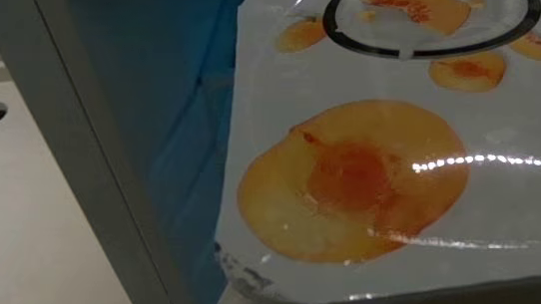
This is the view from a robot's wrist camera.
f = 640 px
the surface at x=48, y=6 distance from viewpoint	24.4 cm
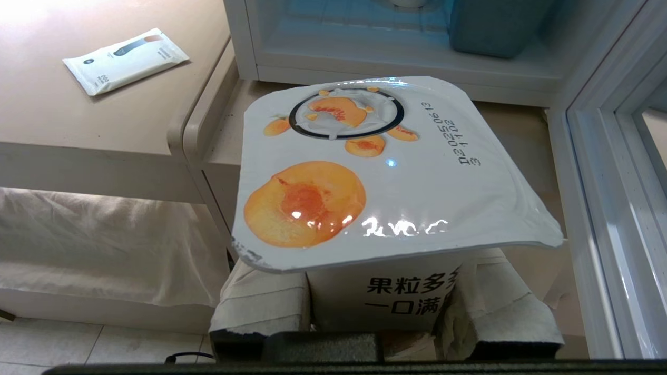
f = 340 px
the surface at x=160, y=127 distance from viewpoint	36.1 cm
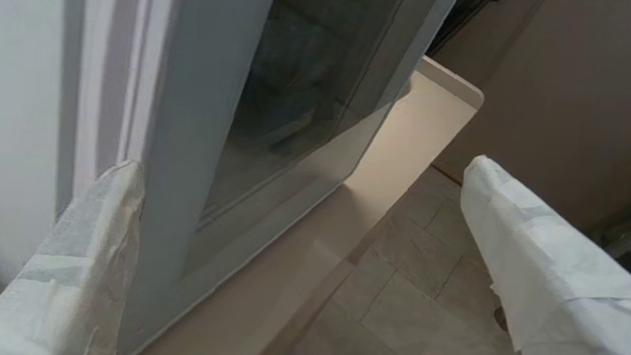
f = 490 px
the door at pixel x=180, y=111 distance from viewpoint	19.0 cm
